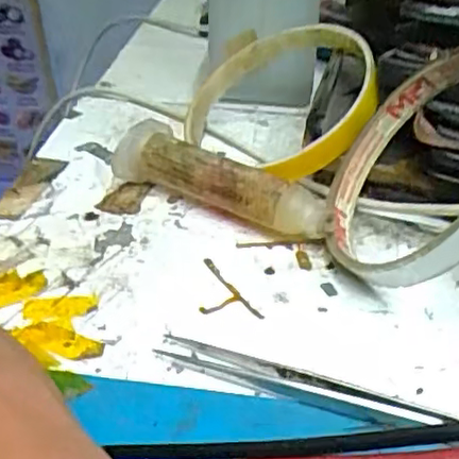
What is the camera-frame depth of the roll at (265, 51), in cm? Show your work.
Opposite edges: (190, 102), (378, 102)
Actual size across the view ≈ 7.8 cm
Size in pixels = 378 - 190 = 188 px
Focal length ≈ 690 px
Distance from the camera = focal length * actual size / size in pixels = 690 * 7.8 / 188 = 28.6 cm
